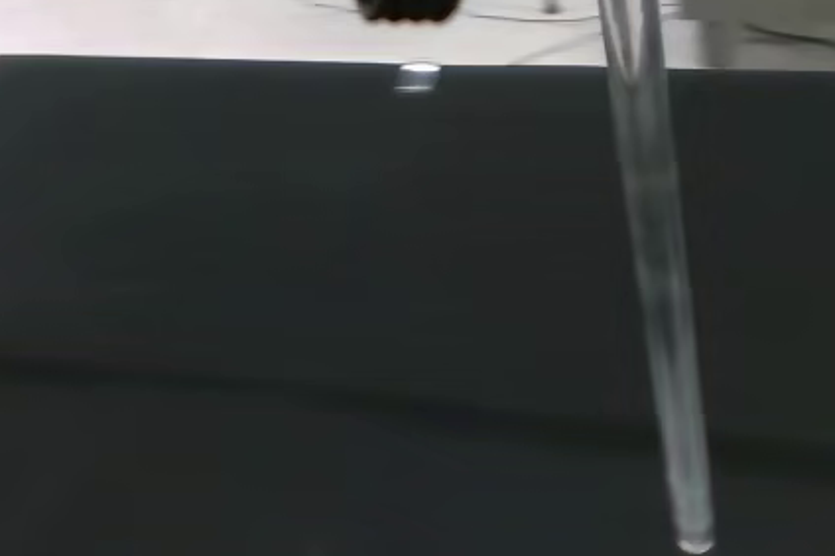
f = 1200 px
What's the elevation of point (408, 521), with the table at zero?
Its height is 0.000 m.
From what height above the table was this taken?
It's 0.404 m up.
